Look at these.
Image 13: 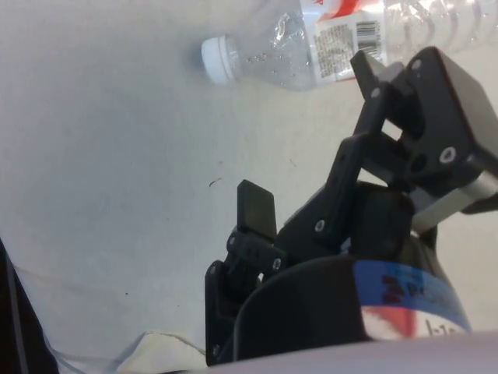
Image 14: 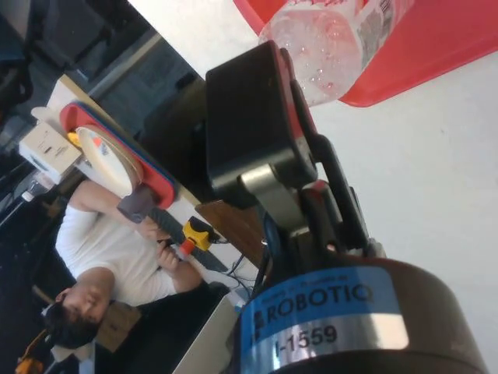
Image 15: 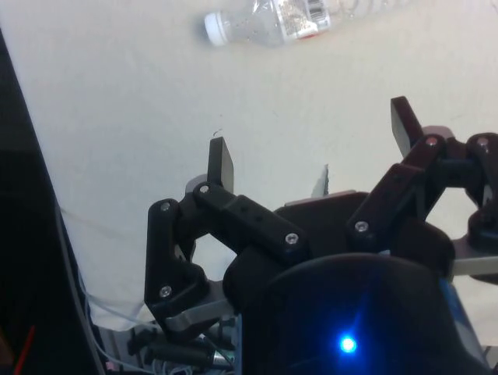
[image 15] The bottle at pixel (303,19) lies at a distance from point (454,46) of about nineteen centimetres.
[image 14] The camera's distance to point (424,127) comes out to fifty-three centimetres.
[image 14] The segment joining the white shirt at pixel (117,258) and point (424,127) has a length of one hundred sixty-two centimetres.
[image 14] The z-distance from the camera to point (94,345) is three hundred twenty-four centimetres.
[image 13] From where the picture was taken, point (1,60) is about thirty-seven centimetres away.
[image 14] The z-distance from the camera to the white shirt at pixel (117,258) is one hundred ninety-four centimetres.
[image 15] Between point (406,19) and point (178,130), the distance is twenty-nine centimetres.
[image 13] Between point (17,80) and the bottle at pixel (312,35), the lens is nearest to the bottle at pixel (312,35).
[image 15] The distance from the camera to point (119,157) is sixty-three centimetres.
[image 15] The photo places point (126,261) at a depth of seventy-six centimetres.
